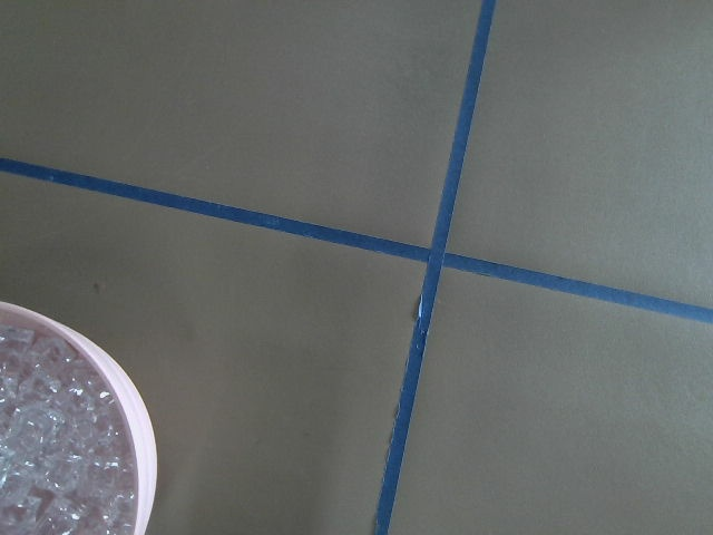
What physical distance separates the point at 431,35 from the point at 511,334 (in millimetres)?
233

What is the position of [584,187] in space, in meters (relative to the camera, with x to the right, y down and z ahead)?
(0.165, -0.057, 0.376)

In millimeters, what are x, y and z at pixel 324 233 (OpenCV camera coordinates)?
(-24, -24, 375)

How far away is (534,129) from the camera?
1.255ft

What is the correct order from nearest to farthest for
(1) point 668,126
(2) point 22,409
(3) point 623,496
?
(2) point 22,409, (3) point 623,496, (1) point 668,126

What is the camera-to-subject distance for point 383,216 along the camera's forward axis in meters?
0.376

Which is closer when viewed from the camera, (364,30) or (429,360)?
(429,360)

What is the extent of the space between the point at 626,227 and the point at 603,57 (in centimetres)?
13.2

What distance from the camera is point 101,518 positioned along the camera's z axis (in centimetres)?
30.2

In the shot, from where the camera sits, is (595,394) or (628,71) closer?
(595,394)

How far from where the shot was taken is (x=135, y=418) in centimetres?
27.6

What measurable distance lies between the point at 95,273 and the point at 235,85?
6.84 inches

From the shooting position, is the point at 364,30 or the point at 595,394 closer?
the point at 595,394

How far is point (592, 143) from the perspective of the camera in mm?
381

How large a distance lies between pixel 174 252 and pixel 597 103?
332 millimetres

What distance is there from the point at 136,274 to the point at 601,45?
0.387 meters

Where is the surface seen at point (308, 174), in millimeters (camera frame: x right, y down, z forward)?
(-37, -68, 381)

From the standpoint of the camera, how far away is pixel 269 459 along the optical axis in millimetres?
354

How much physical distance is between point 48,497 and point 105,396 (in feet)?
0.223

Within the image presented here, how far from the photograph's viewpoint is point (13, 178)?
1.260ft

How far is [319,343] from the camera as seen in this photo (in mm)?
364

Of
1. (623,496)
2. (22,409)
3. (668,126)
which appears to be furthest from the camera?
(668,126)

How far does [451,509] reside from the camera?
1.142ft
